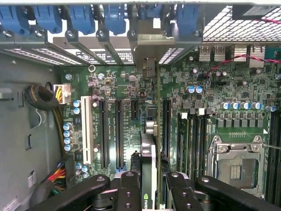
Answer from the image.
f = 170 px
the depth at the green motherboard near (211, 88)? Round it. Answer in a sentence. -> The green motherboard near (211, 88) is at a depth of 22 cm.
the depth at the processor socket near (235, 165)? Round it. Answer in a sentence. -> The processor socket near (235, 165) is at a depth of 23 cm.
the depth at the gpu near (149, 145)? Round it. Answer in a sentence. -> The gpu near (149, 145) is at a depth of 14 cm.
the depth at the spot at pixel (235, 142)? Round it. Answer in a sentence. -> The spot at pixel (235, 142) is at a depth of 23 cm.
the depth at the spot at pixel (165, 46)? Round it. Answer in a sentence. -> The spot at pixel (165, 46) is at a depth of 12 cm.
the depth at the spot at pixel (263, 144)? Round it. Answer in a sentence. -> The spot at pixel (263, 144) is at a depth of 23 cm.
